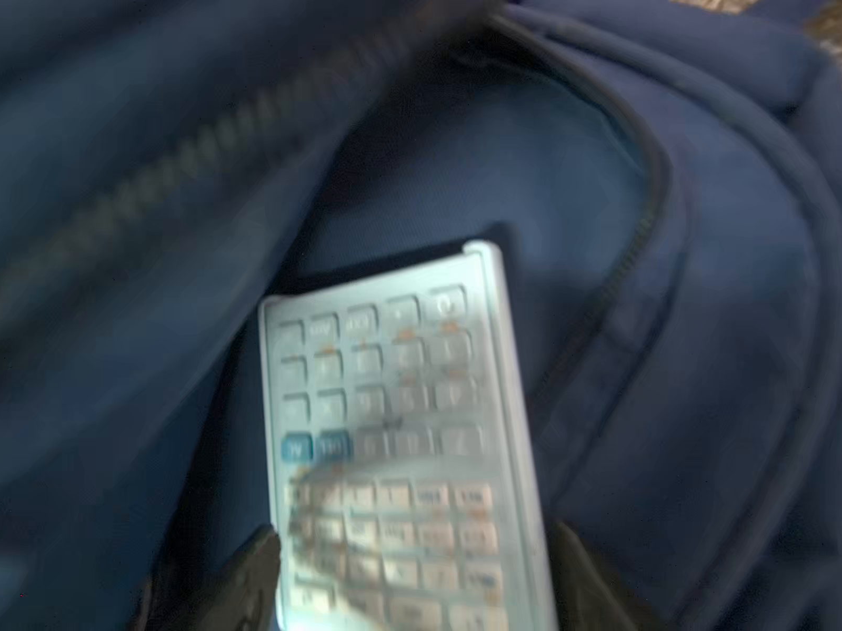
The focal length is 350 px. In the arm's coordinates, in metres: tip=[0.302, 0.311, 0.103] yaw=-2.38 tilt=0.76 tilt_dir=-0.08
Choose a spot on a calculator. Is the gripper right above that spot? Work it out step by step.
Calculator: pixel (407, 514)
Where the gripper would land: (407, 518)
Gap right in the image ≈ 0.002 m
Gap up in the image ≈ 0.004 m
Image right, in the arm's axes = (cos(yaw), sin(yaw)) = (cos(-2.38), sin(-2.38)) = (-0.724, -0.690)
Image up, in the arm's axes = (-sin(yaw), cos(yaw)) = (0.690, -0.724)
Move = gap right × image right + gap up × image up = 0.002 × (-0.724, -0.690) + 0.004 × (0.690, -0.724) = (0.001, -0.004) m
Goal = tip + move = (0.302, 0.311) + (0.001, -0.004) = (0.303, 0.307) m
Length of the move = √(0.001² + (-0.004)²) = 0.004 m
Lined up (within 0.02 m)? 0.004 < 0.02, so yes
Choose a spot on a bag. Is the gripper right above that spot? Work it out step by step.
Bag: pixel (621, 103)
Where the gripper would land: (407, 518)
Gap right in the image ≈ 0.053 m
Gap up in the image ≈ 0.100 m
Image right, in the arm's axes = (cos(yaw), sin(yaw)) = (cos(-2.38), sin(-2.38)) = (-0.724, -0.690)
Image up, in the arm's axes = (-sin(yaw), cos(yaw)) = (0.690, -0.724)
Move = gap right × image right + gap up × image up = 0.053 × (-0.724, -0.690) + 0.100 × (0.690, -0.724) = (0.031, -0.109) m
Goal = tip + move = (0.302, 0.311) + (0.031, -0.109) = (0.333, 0.202) m
Length of the move = √(0.031² + (-0.109)²) = 0.113 m
Lined up (within 0.02 m)? 0.113 ≥ 0.02, so no
